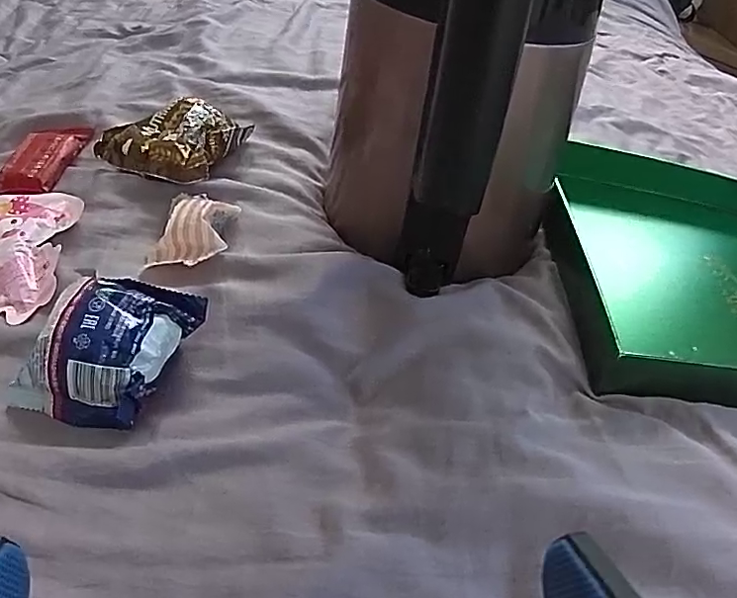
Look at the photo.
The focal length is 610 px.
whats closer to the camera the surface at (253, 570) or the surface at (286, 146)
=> the surface at (253, 570)
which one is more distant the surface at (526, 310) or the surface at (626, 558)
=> the surface at (526, 310)
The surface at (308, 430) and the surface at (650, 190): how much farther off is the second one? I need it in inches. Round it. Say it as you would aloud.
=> eight inches
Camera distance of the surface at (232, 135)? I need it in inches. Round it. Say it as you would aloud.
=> sixteen inches
